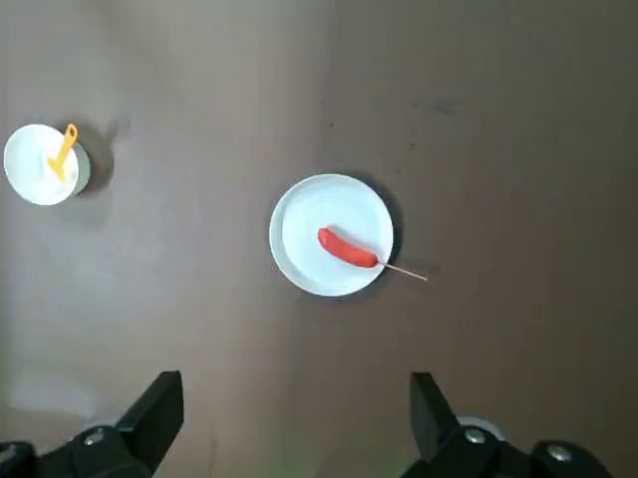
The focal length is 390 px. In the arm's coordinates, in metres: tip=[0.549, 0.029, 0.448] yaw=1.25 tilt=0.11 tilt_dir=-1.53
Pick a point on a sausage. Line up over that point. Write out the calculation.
Sausage: at (340, 248)
Spot straight below the gripper: (344, 232)
Gap right in the image ≈ -0.004 m
Gap up in the image ≈ -0.021 m
Image right, in the arm's axes = (cos(yaw), sin(yaw)) = (cos(1.25), sin(1.25)) = (0.315, 0.949)
Image up, in the arm's axes = (-sin(yaw), cos(yaw)) = (-0.949, 0.315)
Move = gap right × image right + gap up × image up = -0.004 × (0.315, 0.949) + (-0.021) × (-0.949, 0.315) = (0.019, -0.010) m
Target = tip + move = (0.549, 0.029) + (0.019, -0.010) = (0.568, 0.019) m
Length of the move = √(0.019² + (-0.010)²) = 0.021 m
Lined up to begin with (within 0.02 m)? 0.021 ≥ 0.02, so no
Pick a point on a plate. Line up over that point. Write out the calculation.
Plate: at (340, 203)
Spot straight below the gripper: (344, 232)
Gap right in the image ≈ -0.006 m
Gap up in the image ≈ 0.043 m
Image right, in the arm's axes = (cos(yaw), sin(yaw)) = (cos(1.25), sin(1.25)) = (0.315, 0.949)
Image up, in the arm's axes = (-sin(yaw), cos(yaw)) = (-0.949, 0.315)
Move = gap right × image right + gap up × image up = -0.006 × (0.315, 0.949) + 0.043 × (-0.949, 0.315) = (-0.043, 0.008) m
Target = tip + move = (0.549, 0.029) + (-0.043, 0.008) = (0.506, 0.037) m
Length of the move = √((-0.043)² + 0.008²) = 0.044 m
Lined up to begin with (within 0.02 m)? 0.044 ≥ 0.02, so no
